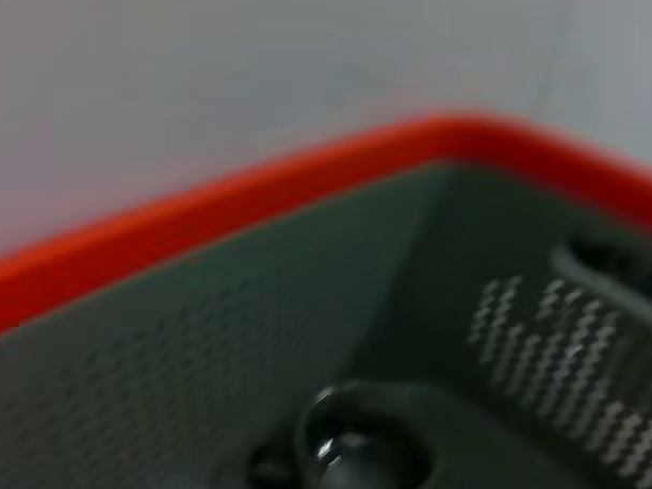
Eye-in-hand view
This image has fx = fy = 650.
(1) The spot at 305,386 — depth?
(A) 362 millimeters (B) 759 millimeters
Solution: (A)
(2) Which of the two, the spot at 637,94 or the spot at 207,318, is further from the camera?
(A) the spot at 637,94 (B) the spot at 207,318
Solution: (A)
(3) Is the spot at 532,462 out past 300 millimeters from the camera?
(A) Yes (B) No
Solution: (A)
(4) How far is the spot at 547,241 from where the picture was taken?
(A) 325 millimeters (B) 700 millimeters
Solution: (A)
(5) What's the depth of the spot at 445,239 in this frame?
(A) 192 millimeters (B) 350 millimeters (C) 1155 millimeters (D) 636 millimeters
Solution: (B)
